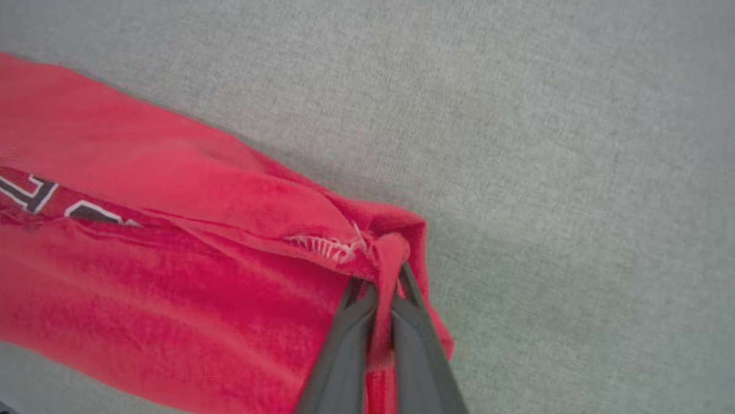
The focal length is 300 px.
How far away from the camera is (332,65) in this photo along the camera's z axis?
0.173 meters

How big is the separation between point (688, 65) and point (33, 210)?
0.392m

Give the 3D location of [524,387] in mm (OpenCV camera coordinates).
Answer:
(77, 89, 146)

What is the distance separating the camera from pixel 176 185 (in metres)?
0.134

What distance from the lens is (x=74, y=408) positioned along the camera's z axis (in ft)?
0.559

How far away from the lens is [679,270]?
5.84 inches

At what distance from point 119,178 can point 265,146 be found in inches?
2.70

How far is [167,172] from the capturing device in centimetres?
13.7

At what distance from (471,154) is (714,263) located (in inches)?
5.57

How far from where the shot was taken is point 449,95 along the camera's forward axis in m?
0.167

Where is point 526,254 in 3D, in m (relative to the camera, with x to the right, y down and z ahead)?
(0.081, 0.024, 0.152)

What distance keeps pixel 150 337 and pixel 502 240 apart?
0.184 m

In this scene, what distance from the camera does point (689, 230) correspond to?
15.1 centimetres

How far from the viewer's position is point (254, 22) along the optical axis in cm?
17.9

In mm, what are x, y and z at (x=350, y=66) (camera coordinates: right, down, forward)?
(-10, -80, 172)

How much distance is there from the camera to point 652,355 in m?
0.144

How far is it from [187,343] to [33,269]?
99 millimetres

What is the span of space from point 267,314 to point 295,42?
15.0cm
